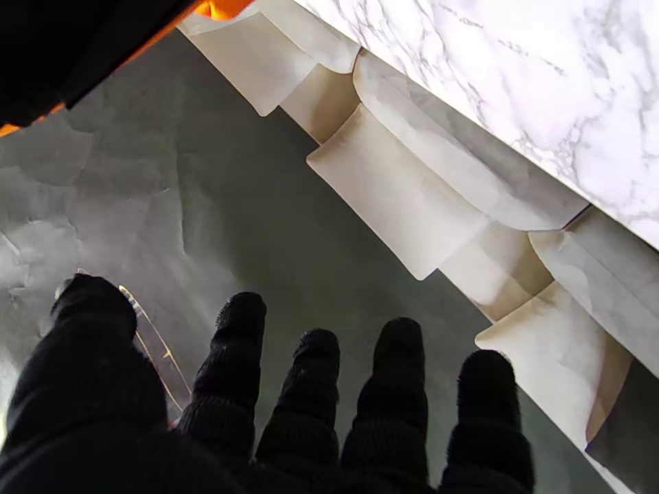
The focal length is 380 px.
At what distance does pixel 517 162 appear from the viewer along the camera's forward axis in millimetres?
615

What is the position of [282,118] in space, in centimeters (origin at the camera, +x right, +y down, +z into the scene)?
(-9.4, -24.9, 73.4)

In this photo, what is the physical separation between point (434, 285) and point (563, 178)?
11.34 inches

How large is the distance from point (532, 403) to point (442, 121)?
46.0 centimetres

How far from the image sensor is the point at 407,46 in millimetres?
410

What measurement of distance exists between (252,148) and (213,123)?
9.9 centimetres

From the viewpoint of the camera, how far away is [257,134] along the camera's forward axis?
2.383ft

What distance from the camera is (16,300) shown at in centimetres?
77.7

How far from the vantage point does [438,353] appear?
2.063ft

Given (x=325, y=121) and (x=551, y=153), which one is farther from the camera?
(x=325, y=121)

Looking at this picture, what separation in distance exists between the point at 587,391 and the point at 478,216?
11.44 inches

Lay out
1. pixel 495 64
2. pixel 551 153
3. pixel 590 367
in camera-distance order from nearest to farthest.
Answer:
pixel 495 64, pixel 551 153, pixel 590 367

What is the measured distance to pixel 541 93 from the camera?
0.320 m

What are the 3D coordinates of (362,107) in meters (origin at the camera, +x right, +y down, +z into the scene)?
(0.058, -0.258, 0.718)

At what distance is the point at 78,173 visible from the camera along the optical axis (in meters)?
0.770

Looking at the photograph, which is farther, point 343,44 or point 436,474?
point 343,44

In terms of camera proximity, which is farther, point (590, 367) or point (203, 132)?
point (203, 132)

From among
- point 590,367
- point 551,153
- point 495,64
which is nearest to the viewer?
point 495,64

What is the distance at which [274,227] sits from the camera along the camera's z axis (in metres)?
0.691

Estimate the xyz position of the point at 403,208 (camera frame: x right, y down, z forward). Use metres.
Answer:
(0.124, -0.065, 0.673)

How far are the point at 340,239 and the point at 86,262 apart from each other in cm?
54.6

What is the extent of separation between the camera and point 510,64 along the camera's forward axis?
0.319m

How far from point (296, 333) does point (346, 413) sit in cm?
15.5
